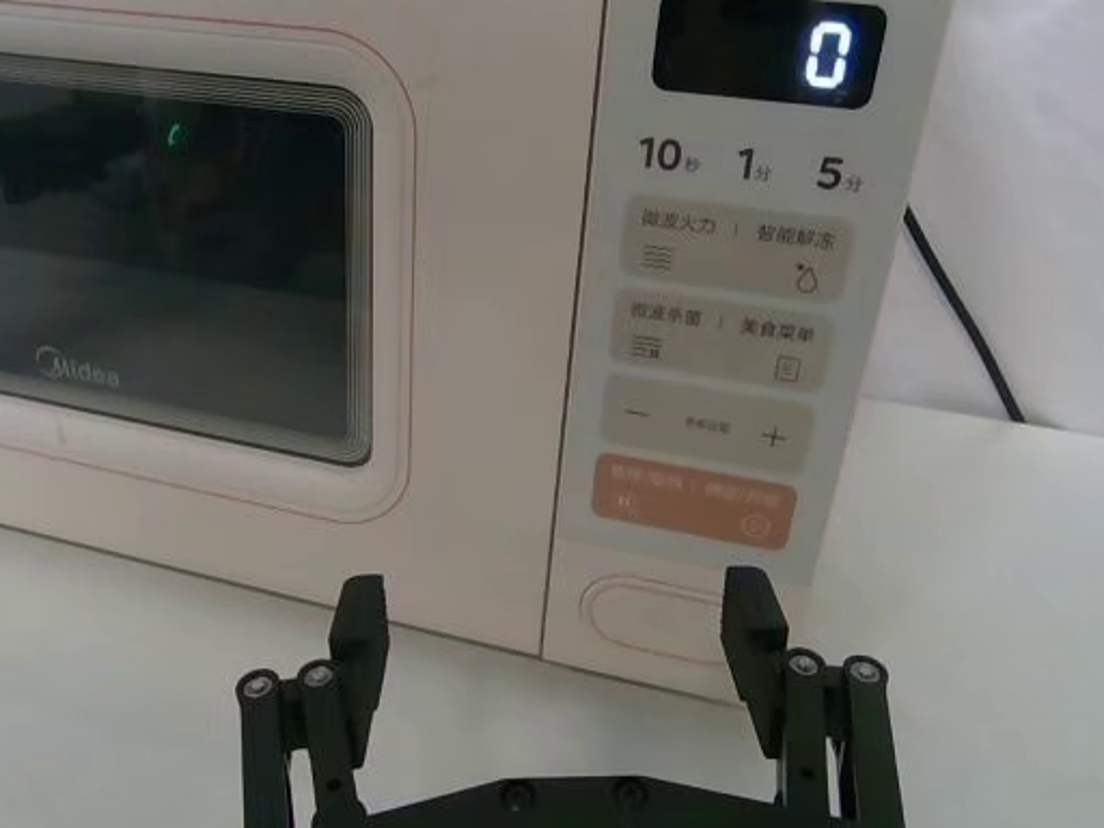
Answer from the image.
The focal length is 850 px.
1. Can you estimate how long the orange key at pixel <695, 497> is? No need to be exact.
0.06 metres
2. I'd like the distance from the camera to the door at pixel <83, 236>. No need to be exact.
0.29 metres
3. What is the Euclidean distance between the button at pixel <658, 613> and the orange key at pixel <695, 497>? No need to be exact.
0.05 metres
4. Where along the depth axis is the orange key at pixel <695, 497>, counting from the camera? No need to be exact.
0.25 metres
